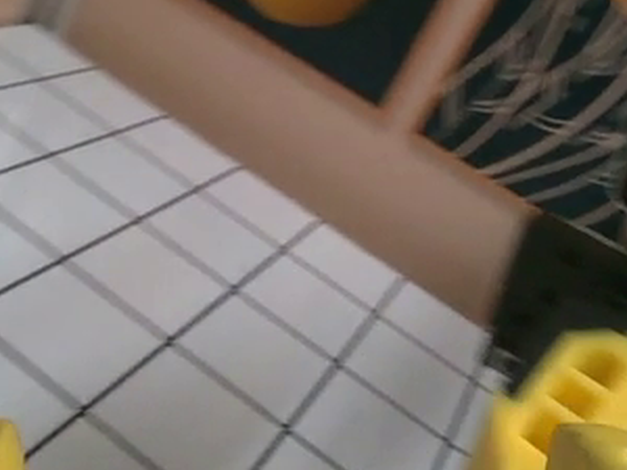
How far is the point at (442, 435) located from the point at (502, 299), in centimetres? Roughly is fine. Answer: About 41 centimetres.
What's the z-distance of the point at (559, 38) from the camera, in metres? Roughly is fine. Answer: Estimated at 0.77 metres.
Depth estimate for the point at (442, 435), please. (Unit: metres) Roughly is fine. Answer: Somewhere near 0.64 metres.
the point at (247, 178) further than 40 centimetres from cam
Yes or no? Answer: yes
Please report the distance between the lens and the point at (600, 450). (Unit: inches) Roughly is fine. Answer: Depth: 3 inches.
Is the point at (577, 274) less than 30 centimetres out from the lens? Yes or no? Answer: yes
